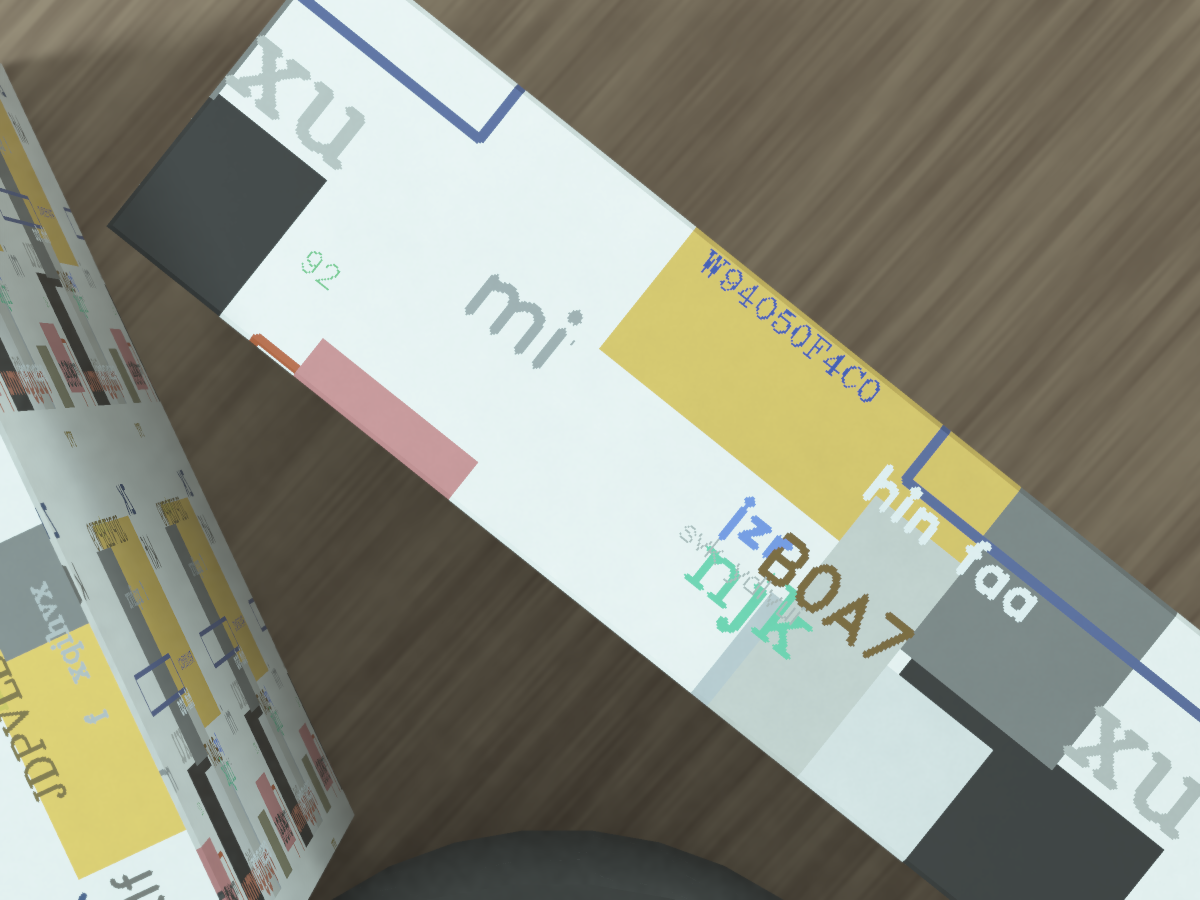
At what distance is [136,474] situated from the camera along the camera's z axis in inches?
25.64

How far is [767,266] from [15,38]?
0.16m

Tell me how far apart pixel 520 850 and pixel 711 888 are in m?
0.04

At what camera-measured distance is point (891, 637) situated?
0.57 metres

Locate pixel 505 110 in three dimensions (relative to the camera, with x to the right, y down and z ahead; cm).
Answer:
(-1.5, -5.5, 57.2)

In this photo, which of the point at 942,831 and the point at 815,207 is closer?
the point at 942,831

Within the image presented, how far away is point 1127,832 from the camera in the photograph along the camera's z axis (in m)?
0.57

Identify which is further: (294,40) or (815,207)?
(815,207)

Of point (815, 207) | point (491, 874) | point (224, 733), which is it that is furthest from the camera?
point (815, 207)

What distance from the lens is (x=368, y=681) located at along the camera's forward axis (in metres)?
0.74

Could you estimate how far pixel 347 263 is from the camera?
573 mm

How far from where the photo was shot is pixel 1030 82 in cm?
73.3

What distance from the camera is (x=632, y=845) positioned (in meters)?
0.72

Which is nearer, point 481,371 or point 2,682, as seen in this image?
point 2,682

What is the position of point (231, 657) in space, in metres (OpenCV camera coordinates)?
(-0.069, 0.039, 0.664)

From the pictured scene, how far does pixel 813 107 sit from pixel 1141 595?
0.625 ft

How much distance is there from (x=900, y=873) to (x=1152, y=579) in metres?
0.08

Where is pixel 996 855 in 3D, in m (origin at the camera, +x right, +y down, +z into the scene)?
(0.064, 0.066, 0.575)

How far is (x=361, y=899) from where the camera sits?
693 millimetres

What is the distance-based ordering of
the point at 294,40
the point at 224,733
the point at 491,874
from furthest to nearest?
the point at 491,874
the point at 224,733
the point at 294,40

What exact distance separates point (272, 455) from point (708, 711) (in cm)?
10.5

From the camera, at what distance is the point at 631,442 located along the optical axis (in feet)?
1.88

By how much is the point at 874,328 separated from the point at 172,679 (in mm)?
208
